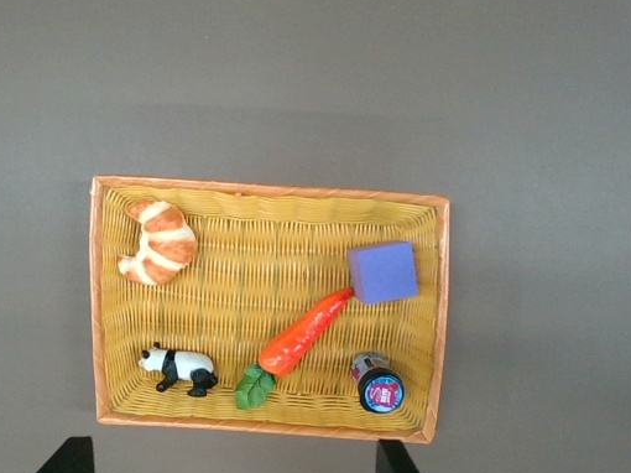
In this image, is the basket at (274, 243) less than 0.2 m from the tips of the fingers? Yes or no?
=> no
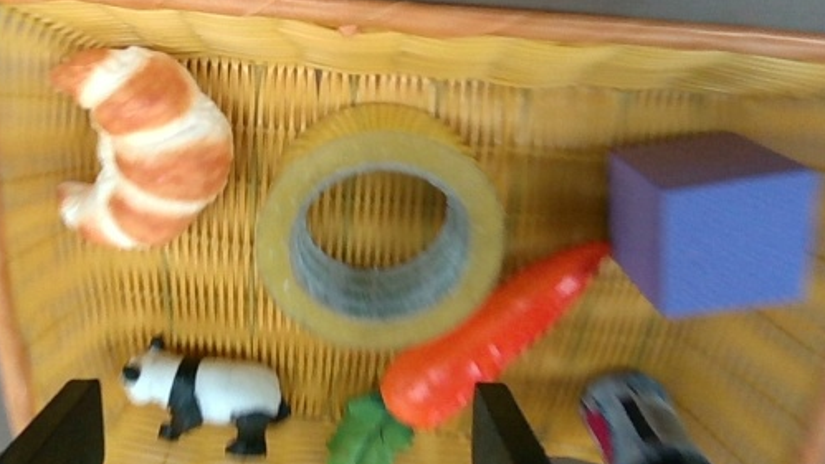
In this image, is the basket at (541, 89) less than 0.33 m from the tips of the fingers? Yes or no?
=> yes
